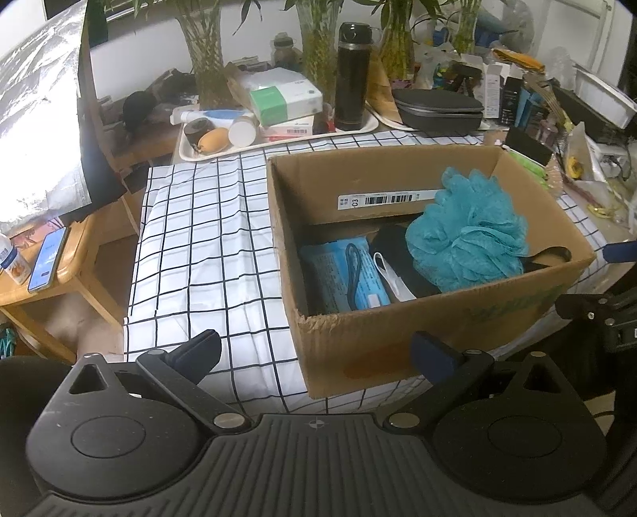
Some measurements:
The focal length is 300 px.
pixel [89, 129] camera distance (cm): 45.9
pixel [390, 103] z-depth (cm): 57.8
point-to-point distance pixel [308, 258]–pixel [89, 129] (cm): 59.4
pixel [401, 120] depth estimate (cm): 60.1
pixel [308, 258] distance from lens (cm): 31.5
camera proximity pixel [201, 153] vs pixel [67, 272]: pixel [67, 272]
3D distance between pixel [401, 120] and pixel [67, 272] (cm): 77.2
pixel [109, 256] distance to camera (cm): 97.9
